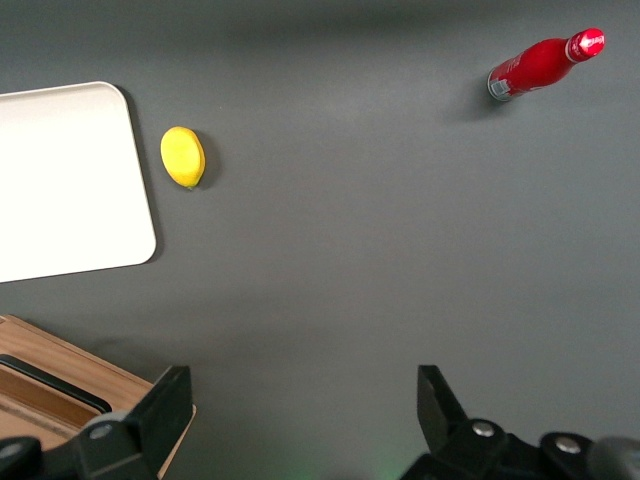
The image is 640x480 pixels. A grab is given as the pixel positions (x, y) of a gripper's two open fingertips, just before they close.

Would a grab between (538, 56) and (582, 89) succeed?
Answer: No

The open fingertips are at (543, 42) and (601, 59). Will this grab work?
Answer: Yes

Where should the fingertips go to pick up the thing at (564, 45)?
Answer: [[548, 35], [601, 54]]

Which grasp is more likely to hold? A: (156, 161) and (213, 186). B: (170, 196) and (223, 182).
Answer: A

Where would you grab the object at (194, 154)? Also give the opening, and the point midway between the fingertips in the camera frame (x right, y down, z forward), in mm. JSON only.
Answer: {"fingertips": [[162, 167], [215, 148]], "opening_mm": 83, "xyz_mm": [-199, -120, 562]}

